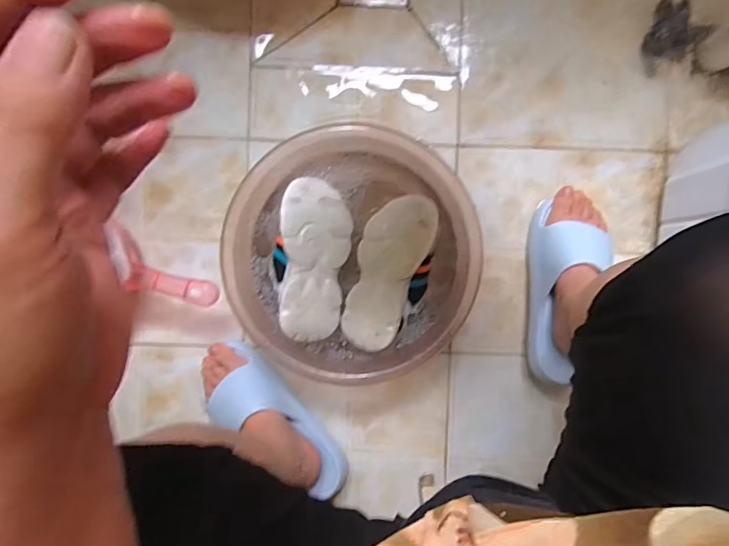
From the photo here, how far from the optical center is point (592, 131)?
64.7 cm

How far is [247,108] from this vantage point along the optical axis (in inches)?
26.74

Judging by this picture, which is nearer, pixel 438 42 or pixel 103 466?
pixel 103 466

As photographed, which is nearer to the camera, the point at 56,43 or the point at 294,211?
the point at 56,43

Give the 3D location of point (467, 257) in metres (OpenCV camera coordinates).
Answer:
(0.126, -0.018, 0.559)

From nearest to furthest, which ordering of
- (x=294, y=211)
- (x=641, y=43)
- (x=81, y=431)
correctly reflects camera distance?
(x=81, y=431)
(x=294, y=211)
(x=641, y=43)

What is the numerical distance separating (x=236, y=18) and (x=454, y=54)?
317 millimetres

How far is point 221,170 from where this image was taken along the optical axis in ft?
2.223

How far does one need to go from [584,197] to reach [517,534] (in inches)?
20.47

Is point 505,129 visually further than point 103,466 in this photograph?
Yes

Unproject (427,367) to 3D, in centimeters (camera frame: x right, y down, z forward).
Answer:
(9.3, 13.8, 67.5)

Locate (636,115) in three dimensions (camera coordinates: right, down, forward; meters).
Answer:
(0.391, -0.226, 0.646)

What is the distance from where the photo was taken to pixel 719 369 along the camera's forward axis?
209 mm

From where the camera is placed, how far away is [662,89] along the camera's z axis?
64.3 centimetres

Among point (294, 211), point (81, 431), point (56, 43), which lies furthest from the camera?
point (294, 211)

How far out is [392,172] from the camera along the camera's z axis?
0.605 m

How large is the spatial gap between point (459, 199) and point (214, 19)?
440 millimetres

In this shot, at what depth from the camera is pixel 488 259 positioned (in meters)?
0.663

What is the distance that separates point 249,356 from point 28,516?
0.533 meters

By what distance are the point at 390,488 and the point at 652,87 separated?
69.4cm

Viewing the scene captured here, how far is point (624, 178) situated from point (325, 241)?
1.424 ft

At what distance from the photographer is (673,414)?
0.752 ft

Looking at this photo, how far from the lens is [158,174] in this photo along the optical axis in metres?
0.704
